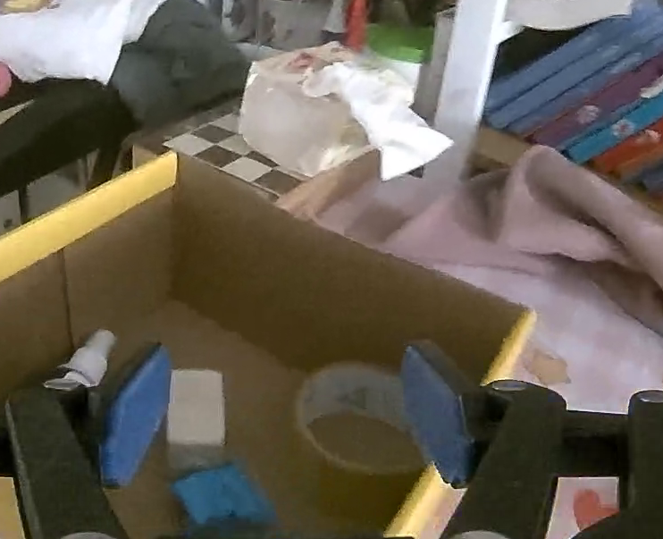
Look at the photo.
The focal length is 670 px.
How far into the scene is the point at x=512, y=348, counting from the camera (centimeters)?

~30.4 cm

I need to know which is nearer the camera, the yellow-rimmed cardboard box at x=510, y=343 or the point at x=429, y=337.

the yellow-rimmed cardboard box at x=510, y=343

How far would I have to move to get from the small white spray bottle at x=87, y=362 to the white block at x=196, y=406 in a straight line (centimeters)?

~7.8 cm

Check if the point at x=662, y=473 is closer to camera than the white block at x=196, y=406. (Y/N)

Y

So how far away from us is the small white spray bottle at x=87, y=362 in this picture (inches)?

~14.6 in

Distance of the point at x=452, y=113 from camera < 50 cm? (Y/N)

N

